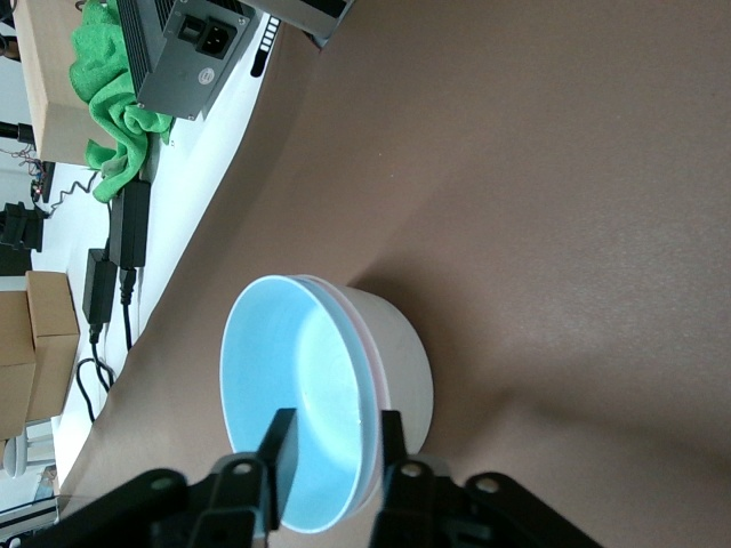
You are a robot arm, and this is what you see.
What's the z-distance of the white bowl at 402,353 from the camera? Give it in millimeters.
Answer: 199mm.
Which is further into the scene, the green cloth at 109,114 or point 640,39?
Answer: The green cloth at 109,114.
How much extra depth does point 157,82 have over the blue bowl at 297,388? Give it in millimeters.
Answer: 105mm.
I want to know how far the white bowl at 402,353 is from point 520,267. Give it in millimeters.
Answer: 63mm.
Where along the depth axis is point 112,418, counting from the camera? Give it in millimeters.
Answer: 657mm.
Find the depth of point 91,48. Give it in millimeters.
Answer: 446mm.
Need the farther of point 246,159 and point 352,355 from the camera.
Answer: Point 246,159.
